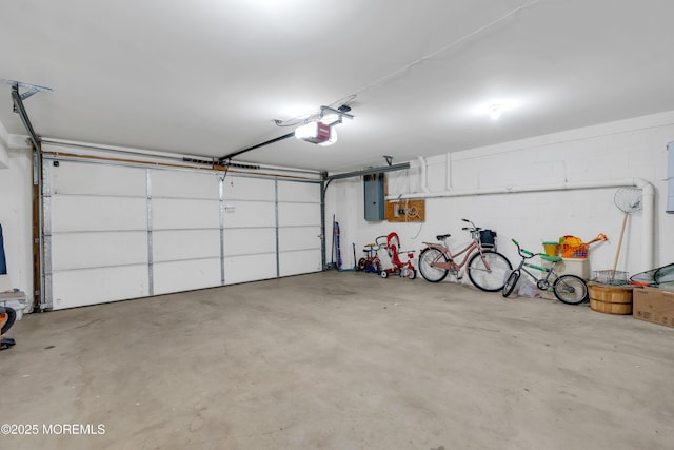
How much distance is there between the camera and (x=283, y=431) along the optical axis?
5.88ft

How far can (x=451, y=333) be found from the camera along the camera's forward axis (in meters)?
3.29

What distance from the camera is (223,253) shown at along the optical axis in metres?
6.23

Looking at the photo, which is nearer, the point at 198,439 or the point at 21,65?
the point at 198,439

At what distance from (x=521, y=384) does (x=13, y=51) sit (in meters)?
4.40

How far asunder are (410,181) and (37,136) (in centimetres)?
630

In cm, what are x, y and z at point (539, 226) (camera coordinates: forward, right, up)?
(495, 325, -2)

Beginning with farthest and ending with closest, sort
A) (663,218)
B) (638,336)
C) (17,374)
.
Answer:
(663,218)
(638,336)
(17,374)

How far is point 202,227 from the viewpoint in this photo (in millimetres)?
5984

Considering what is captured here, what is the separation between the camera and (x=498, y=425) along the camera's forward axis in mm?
1819

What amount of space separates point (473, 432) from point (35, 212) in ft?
19.6

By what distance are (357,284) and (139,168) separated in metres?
4.44

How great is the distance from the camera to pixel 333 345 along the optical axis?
3033 millimetres

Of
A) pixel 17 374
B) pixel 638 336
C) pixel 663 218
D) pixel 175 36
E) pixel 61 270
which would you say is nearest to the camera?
pixel 175 36

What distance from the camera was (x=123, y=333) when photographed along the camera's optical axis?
350 cm

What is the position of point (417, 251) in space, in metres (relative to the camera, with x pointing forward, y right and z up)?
(6.64, 1.73, -0.57)

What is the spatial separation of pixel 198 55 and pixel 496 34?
216cm

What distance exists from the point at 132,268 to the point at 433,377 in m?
5.10

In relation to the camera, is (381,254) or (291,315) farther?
(381,254)

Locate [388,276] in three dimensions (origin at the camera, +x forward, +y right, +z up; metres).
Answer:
(6.77, 1.12, -1.13)

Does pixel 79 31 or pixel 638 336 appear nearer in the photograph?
pixel 79 31

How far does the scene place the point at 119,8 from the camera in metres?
1.81

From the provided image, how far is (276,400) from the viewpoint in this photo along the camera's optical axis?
210 centimetres
